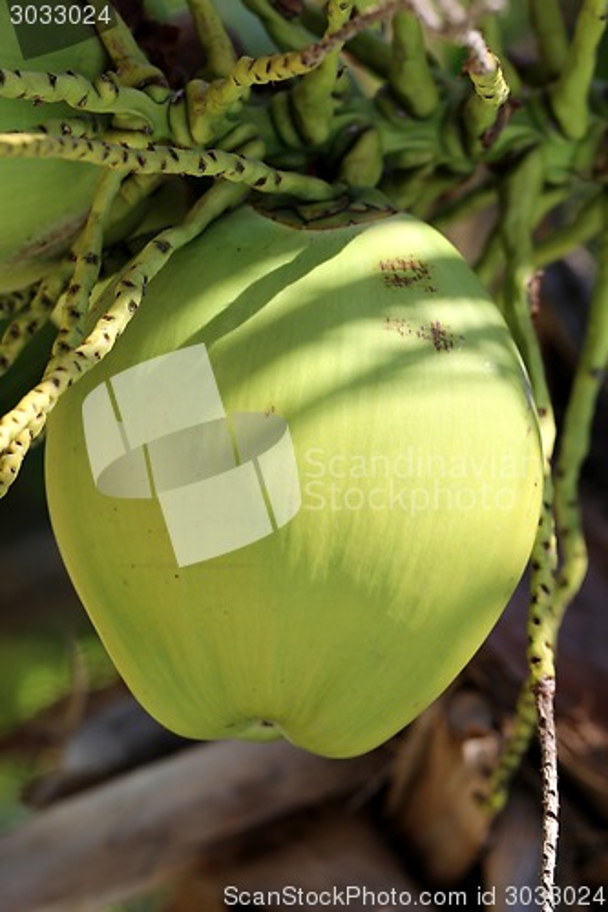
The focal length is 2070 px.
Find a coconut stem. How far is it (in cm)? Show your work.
Location: (86, 265)
Edge pixels: (55, 356), (112, 172)
Size in the image = sqrt((112 - 55)**2 + (356 - 172)**2) = 193 px
Real size ~ 8.0 cm
Depth = focal length * real size / size in the image = 2070 * 8.0 / 193 = 85.8 cm
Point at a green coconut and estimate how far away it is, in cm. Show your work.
Location: (298, 482)
Edge pixels: (227, 734), (375, 219)
Size in the image = sqrt((375 - 227)**2 + (734 - 219)**2) = 536 px
Real size ~ 22.0 cm
Depth = focal length * real size / size in the image = 2070 * 22.0 / 536 = 85.0 cm
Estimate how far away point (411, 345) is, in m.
0.849
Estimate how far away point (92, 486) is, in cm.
85.6
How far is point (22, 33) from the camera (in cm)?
86.1
